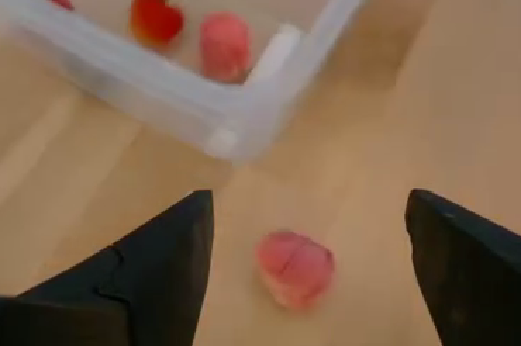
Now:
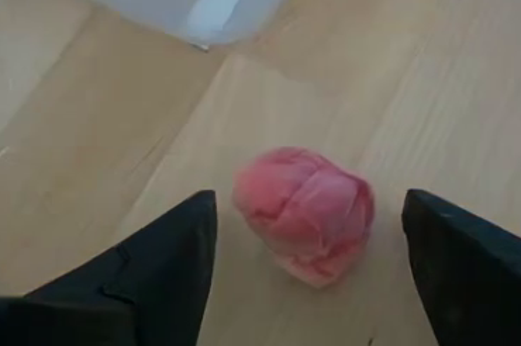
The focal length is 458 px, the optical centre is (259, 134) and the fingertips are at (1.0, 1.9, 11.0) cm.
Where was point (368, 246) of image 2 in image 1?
[331, 292]
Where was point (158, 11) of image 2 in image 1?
[189, 132]
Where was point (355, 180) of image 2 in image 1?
[325, 249]
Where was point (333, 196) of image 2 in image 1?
[312, 261]
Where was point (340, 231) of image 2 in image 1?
[316, 280]
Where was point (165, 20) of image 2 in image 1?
[194, 138]
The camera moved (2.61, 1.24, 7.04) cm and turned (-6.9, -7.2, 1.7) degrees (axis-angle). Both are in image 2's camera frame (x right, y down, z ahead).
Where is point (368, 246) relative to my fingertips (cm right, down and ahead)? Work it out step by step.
Match in image 1: (331, 292)
Lens distortion: small
Without the rotation = (331, 292) rotated by (6.9, 7.2, -1.7) degrees = (392, 233)
Shift in x = 392 - 368 = 24 px
Pixels from centre = 392 - 259 = 133 px
Depth = (focal length * move right - pixels from centre * move ahead) / shift = (458 * 2.61 - 133 * 7.04) / 24 = (1195.38 - 936.32) / 24 = 259.06 / 24 = 10.8 cm
Right of the camera = (x - centre x) * depth / focal length = (368 - 259) * 10.8 / 458 = 2.6 cm
Down from the camera = (y - centre y) * depth / focal length = (246 - 134) * 10.8 / 458 = 2.6 cm
Offset = (right, down, depth) - fingertips = (2.6, 2.6, 10.8) - (1.0, 1.9, 11.0) = (1.6, 0.7, -0.2) cm
Between the fingers? yes
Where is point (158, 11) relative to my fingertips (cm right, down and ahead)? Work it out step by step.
Match in image 1: (189, 132)
Lens distortion: small
Without the rotation = (189, 132) rotated by (6.9, 7.2, -1.7) degrees = (246, 78)
Shift in x = 246 - 158 = 88 px
Pixels from centre = 246 - 259 = -13 px
Depth = (focal length * move right - pixels from centre * move ahead) / shift = (458 * 2.61 - (-13) * 7.04) / 88 = (1195.38 - (-91.52)) / 88 = 1286.9 / 88 = 14.6 cm
Right of the camera = (x - centre x) * depth / focal length = (158 - 259) * 14.6 / 458 = -3.2 cm
Down from the camera = (y - centre y) * depth / focal length = (11 - 134) * 14.6 / 458 = -3.9 cm
Offset = (right, down, depth) - fingertips = (-3.2, -3.9, 14.6) - (1.0, 1.9, 11.0) = (-4.2, -5.8, 3.6) cm
Between the fingers? no
